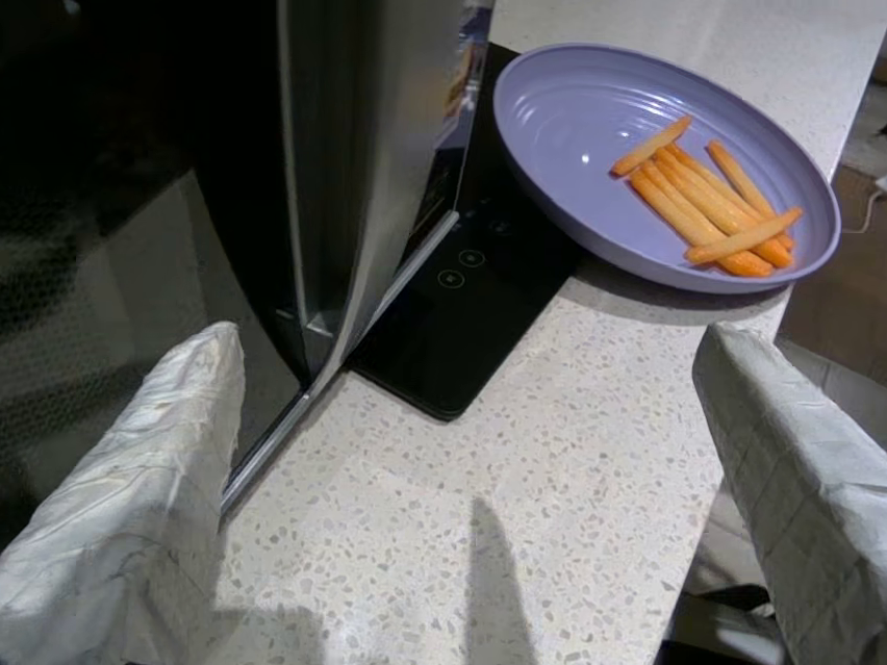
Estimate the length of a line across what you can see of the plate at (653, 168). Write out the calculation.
Actual size ≈ 19.3 cm
Opposite edges: (495, 89), (829, 256)
Size in pixels = √((829 - 495)² + (256 - 89)²) = 373 px
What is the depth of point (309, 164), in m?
0.166
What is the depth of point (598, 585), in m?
0.239
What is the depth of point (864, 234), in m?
1.848
